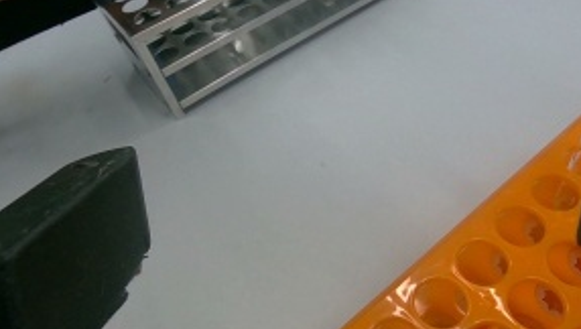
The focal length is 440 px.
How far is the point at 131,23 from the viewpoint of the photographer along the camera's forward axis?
0.30 metres

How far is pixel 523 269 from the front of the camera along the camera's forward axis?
150mm

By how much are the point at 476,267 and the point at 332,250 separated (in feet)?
0.29

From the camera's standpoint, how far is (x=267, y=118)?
0.32m

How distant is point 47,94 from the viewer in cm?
40.7

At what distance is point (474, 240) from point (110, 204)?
0.13 m

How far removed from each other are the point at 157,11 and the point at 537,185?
10.10 inches

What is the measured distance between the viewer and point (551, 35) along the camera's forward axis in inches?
11.98

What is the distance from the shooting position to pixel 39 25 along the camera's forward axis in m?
0.52

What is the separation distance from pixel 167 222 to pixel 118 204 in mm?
201

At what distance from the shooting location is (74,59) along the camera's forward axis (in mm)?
436

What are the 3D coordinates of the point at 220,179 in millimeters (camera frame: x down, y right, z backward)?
(10, -44, -287)

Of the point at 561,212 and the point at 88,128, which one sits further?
the point at 88,128

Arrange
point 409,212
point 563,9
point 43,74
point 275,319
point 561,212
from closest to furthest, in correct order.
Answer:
point 561,212 < point 275,319 < point 409,212 < point 563,9 < point 43,74

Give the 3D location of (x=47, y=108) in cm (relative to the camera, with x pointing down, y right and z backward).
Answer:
(-4.7, -20.4, -39.2)

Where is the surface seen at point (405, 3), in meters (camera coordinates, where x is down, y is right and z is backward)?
(-0.140, 0.100, -0.375)

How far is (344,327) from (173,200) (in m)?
0.16

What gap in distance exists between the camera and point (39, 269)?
0.06 meters

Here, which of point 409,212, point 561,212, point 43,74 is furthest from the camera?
point 43,74

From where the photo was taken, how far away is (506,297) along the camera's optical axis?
0.15m

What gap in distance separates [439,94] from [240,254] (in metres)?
0.17

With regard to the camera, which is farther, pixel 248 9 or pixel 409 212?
pixel 248 9
